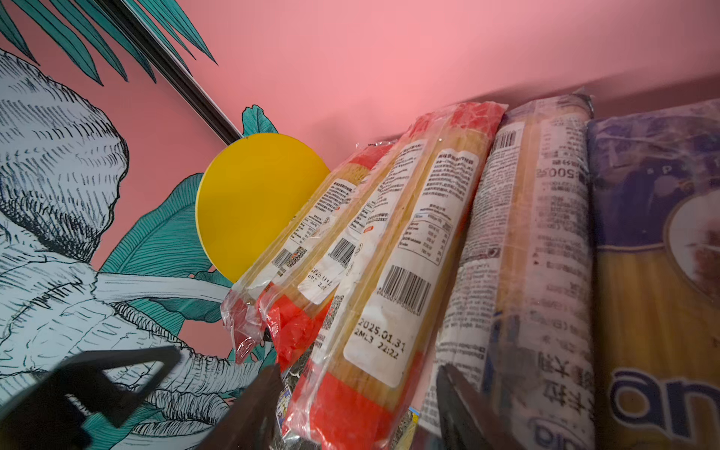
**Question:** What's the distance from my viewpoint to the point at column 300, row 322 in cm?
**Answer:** 20.0

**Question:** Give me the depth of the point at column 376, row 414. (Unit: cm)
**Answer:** 12.7

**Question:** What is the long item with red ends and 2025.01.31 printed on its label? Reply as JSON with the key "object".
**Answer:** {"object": "pack of spaghetti"}

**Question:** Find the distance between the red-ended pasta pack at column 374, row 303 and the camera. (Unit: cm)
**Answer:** 15.0

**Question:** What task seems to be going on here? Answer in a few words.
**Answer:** Picking up a pack of pasta

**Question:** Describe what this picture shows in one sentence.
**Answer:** Several long packs of dried pasta lie side by side near a pink wall with a drawn pattern of green leaves and a yellow circle, with dark gripper fingers at the bottom edge.

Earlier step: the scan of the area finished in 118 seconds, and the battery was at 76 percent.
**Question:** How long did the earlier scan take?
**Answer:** The scan took 118 seconds.

